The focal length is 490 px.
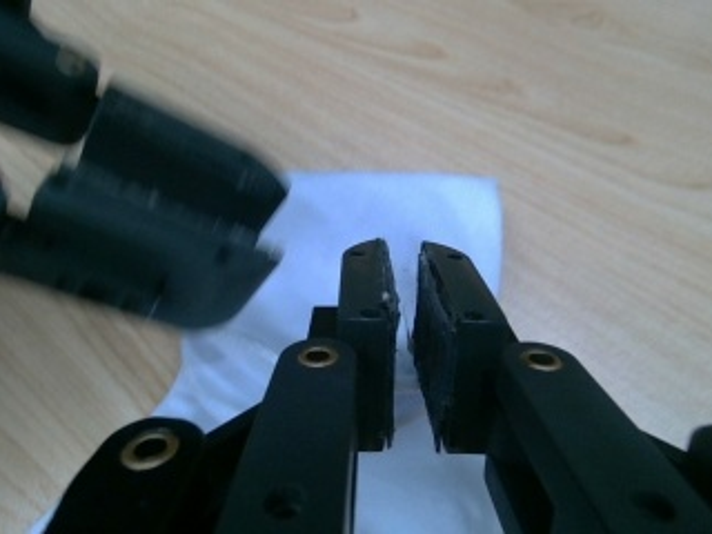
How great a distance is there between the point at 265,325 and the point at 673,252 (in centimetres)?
13.0

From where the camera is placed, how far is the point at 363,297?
0.080 meters

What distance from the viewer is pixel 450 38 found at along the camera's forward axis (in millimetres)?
214

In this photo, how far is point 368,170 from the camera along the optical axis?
0.585 feet

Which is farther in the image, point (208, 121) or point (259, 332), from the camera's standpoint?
point (208, 121)

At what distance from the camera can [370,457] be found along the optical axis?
0.125m

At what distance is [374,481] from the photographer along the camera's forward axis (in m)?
0.121

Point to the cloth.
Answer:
(437, 205)

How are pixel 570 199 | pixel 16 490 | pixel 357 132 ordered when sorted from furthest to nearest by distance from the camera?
pixel 357 132 → pixel 570 199 → pixel 16 490

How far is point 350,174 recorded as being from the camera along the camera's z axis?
17.6cm

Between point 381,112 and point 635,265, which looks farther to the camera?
point 381,112

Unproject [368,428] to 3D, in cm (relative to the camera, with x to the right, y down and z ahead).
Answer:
(0.2, 2.6, 7.8)

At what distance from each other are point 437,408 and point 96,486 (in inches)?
2.00

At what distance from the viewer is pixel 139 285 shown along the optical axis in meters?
0.084

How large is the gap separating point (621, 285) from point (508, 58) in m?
0.112

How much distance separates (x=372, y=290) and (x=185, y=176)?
0.162 feet

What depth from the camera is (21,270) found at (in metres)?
0.077

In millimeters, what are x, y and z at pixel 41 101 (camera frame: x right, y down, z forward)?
(-63, -33, 96)
